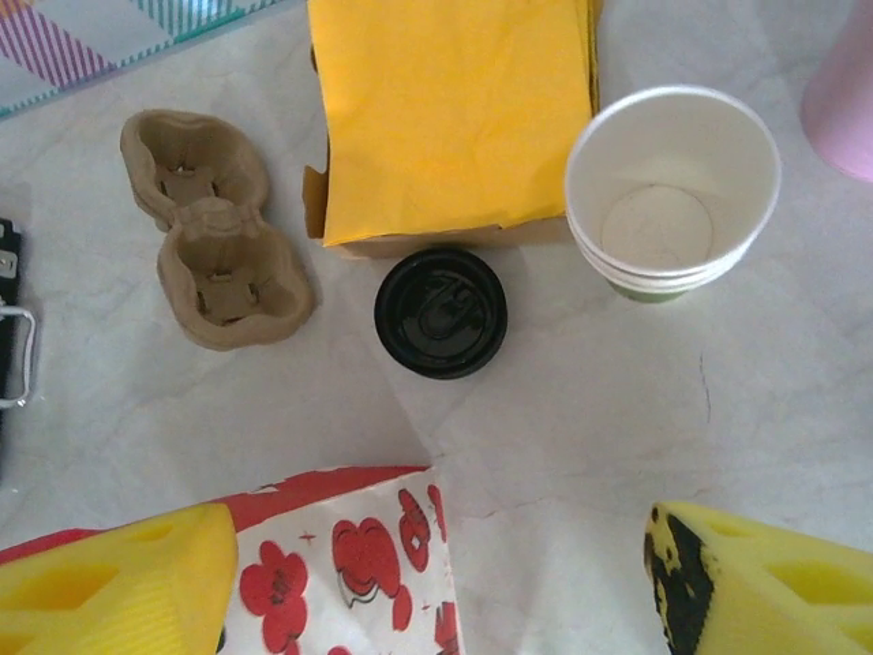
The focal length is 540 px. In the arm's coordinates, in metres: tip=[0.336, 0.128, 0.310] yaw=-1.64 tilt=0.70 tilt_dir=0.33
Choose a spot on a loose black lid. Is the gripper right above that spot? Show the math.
Loose black lid: pixel (441, 311)
Spot straight below the gripper: (573, 451)
Gap right in the picture ≈ -0.084 m
Gap up in the picture ≈ 0.098 m
Picture right, in the arm's axes = (cos(yaw), sin(yaw)) = (cos(-1.64), sin(-1.64)) = (-0.069, -0.998)
Picture up, in the arm's axes = (-sin(yaw), cos(yaw)) = (0.998, -0.069)
Move = gap right × picture right + gap up × picture up = -0.084 × (-0.069, -0.998) + 0.098 × (0.998, -0.069) = (0.104, 0.077) m
Goal = tip + move = (0.336, 0.128) + (0.104, 0.077) = (0.440, 0.205) m
Length of the move = √(0.104² + 0.077²) = 0.129 m
Lined up (within 0.02 m)? 0.129 ≥ 0.02, so no
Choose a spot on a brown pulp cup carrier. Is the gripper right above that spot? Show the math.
Brown pulp cup carrier: pixel (212, 225)
Spot straight below the gripper: (573, 451)
Gap right in the picture ≈ -0.260 m
Gap up in the picture ≈ 0.173 m
Picture right, in the arm's axes = (cos(yaw), sin(yaw)) = (cos(-1.64), sin(-1.64)) = (-0.069, -0.998)
Picture up, in the arm's axes = (-sin(yaw), cos(yaw)) = (0.998, -0.069)
Move = gap right × picture right + gap up × picture up = -0.260 × (-0.069, -0.998) + 0.173 × (0.998, -0.069) = (0.191, 0.248) m
Goal = tip + move = (0.336, 0.128) + (0.191, 0.248) = (0.527, 0.376) m
Length of the move = √(0.191² + 0.248²) = 0.313 m
Lined up (within 0.02 m)? 0.313 ≥ 0.02, so no
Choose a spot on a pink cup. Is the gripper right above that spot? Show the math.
Pink cup: pixel (849, 96)
Spot straight below the gripper: (573, 451)
Gap right in the picture ≈ 0.162 m
Gap up in the picture ≈ 0.193 m
Picture right, in the arm's axes = (cos(yaw), sin(yaw)) = (cos(-1.64), sin(-1.64)) = (-0.069, -0.998)
Picture up, in the arm's axes = (-sin(yaw), cos(yaw)) = (0.998, -0.069)
Move = gap right × picture right + gap up × picture up = 0.162 × (-0.069, -0.998) + 0.193 × (0.998, -0.069) = (0.181, -0.175) m
Goal = tip + move = (0.336, 0.128) + (0.181, -0.175) = (0.517, -0.047) m
Length of the move = √(0.181² + (-0.175)²) = 0.252 m
Lined up (within 0.02 m)? 0.252 ≥ 0.02, so no
